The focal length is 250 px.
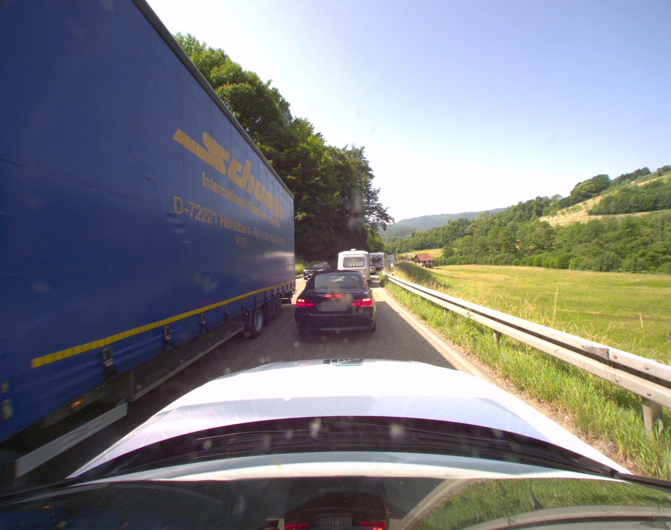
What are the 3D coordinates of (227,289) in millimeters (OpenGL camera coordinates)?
(-1738, -406, -3888)

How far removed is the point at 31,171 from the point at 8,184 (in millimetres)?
172

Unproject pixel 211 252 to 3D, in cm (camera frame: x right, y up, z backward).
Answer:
(-176, 15, -343)

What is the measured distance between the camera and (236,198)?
431cm

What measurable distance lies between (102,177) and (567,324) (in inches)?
1336

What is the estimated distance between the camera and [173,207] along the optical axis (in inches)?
106

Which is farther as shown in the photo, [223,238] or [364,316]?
[364,316]

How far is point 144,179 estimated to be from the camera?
2.32 metres

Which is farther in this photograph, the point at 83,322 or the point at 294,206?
the point at 294,206

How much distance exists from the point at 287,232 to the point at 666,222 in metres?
109

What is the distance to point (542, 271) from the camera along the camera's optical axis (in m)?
78.7

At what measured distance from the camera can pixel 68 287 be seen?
6.02 feet

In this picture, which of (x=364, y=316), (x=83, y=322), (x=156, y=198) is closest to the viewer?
(x=83, y=322)

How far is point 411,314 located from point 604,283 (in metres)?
70.4

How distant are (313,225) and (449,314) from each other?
107 ft

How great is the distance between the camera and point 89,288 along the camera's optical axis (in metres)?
1.79

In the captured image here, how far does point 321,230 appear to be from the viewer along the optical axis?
34.6 metres

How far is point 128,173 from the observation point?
2129mm

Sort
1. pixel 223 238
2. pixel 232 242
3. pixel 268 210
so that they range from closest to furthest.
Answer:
pixel 223 238
pixel 232 242
pixel 268 210

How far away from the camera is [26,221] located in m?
1.84

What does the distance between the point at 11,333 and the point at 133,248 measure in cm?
89

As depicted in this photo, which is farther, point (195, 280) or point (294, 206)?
point (294, 206)

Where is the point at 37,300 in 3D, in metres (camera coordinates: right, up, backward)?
(-2.22, -0.27, -1.84)
